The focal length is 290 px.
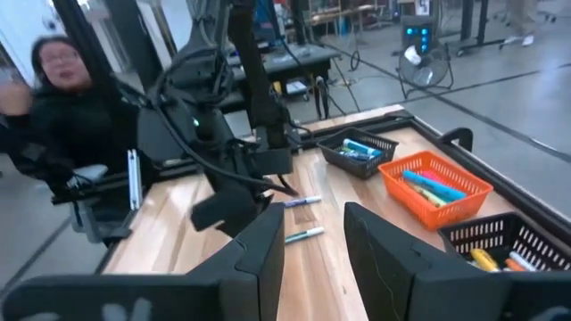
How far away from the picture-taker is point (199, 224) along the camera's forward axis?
0.29m

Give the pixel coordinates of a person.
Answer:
(62, 98)

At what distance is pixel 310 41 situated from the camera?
1541 mm

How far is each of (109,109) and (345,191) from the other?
57.6cm

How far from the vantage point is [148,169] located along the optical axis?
76.5cm

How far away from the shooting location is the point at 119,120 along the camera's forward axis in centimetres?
69.3

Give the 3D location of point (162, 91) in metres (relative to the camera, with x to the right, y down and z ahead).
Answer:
(-0.126, -0.072, 0.294)

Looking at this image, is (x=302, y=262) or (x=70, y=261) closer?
(x=302, y=262)

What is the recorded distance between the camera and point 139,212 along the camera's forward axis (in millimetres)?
676

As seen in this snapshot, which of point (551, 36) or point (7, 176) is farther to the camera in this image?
point (551, 36)

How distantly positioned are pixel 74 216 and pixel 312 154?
1.19 metres

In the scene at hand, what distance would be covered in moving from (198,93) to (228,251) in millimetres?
305

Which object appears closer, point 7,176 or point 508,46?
point 7,176

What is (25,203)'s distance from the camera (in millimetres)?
2690

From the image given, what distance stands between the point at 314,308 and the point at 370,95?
10.999 feet

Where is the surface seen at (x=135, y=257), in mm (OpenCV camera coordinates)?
(-285, 180, 542)

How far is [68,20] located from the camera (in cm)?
58.8

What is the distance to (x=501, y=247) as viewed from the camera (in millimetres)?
397
